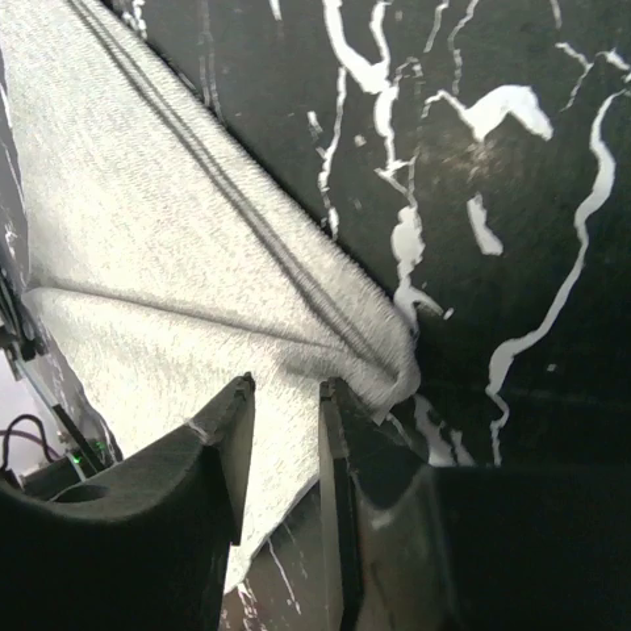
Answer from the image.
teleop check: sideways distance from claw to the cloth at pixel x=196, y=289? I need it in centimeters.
3.3 cm left.

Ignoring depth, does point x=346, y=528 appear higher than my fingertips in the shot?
No.

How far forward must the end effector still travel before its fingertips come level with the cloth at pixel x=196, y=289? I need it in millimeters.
60 mm.

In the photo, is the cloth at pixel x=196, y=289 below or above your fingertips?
Above.

